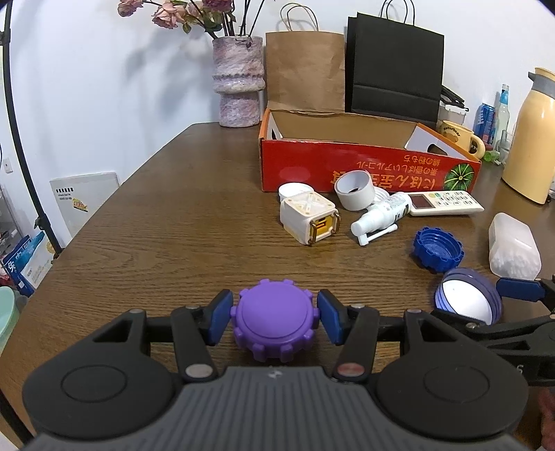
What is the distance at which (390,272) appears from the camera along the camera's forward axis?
0.212m

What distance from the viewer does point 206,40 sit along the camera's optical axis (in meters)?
0.560

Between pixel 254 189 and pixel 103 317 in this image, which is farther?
pixel 254 189

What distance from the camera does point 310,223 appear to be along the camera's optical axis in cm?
22.5

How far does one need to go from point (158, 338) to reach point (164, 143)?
2.605 ft

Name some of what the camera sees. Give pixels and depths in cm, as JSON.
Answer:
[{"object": "brown paper bag", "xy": [305, 68], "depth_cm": 55.6}, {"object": "black paper bag", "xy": [395, 66], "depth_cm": 49.2}, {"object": "wooden tabletop", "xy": [166, 226], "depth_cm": 26.8}, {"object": "purple cap", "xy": [275, 320], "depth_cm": 13.2}]

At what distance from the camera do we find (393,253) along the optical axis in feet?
0.764

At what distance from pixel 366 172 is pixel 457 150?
8.50 inches

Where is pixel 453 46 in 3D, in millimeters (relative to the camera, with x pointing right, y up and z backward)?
(551, 572, -497)

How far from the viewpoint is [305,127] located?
1.587 feet

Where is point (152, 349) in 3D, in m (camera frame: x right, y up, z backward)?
(-0.084, -0.081, -0.150)

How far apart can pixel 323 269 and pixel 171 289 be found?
12.9 centimetres

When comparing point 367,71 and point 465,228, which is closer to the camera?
point 465,228

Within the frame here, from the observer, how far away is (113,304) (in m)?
0.179

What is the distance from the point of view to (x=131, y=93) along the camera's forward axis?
2.102 ft

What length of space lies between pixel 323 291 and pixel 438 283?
0.136m

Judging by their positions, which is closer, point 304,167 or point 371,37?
point 304,167

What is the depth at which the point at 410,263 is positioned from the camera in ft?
0.724
